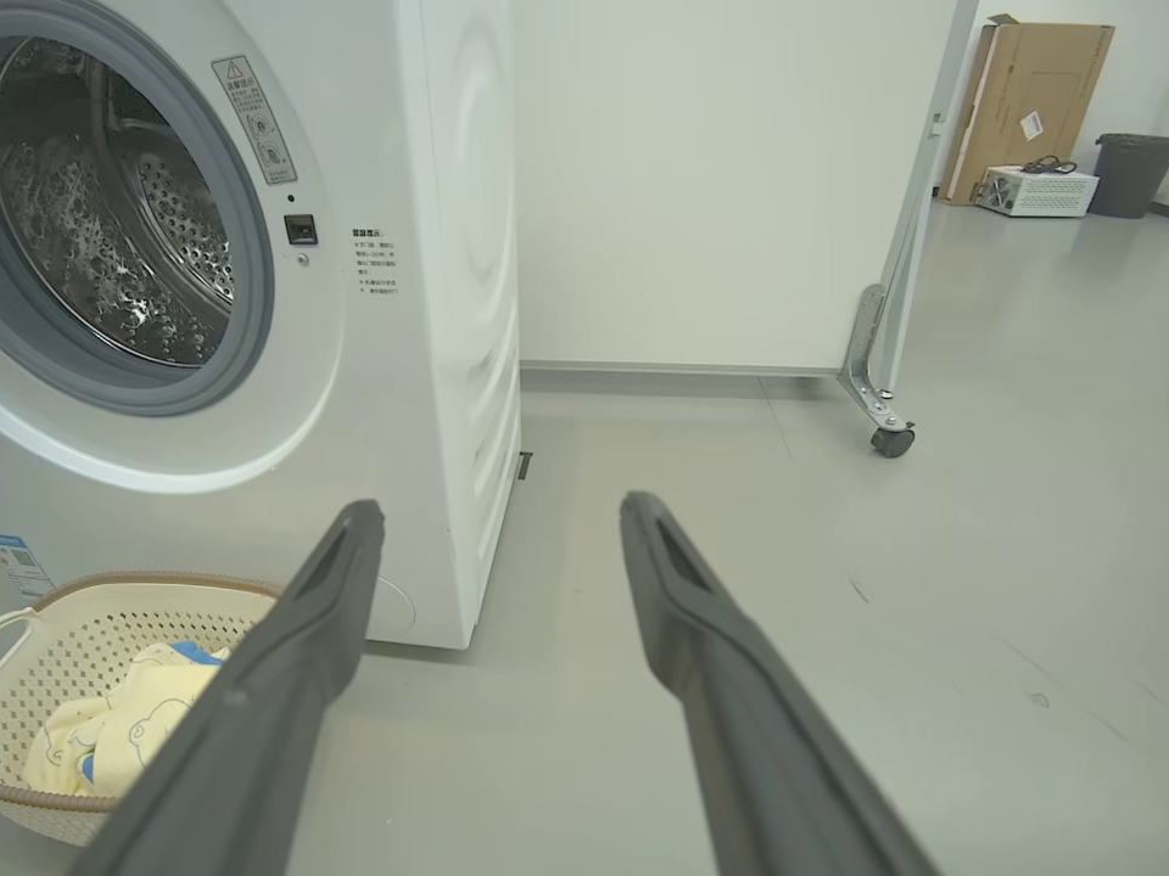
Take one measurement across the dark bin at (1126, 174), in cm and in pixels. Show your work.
Physical size ≈ 29.3 cm
Edges: (1093, 171), (1164, 179)
Size in pixels = √((1164 − 1093)² + (179 − 171)²) = 71 px
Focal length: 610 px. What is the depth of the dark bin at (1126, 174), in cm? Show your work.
Depth = focal length × physical size ÷ size in pixels = 610 × 29.3 ÷ 71 = 251.7 cm
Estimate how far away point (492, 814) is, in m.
0.539
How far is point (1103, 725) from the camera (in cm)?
57.0
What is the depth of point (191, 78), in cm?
40.1
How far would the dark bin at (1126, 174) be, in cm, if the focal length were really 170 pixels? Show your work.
Depth = focal length × physical size ÷ size in pixels = 170 × 29.3 ÷ 71 = 70.2 cm
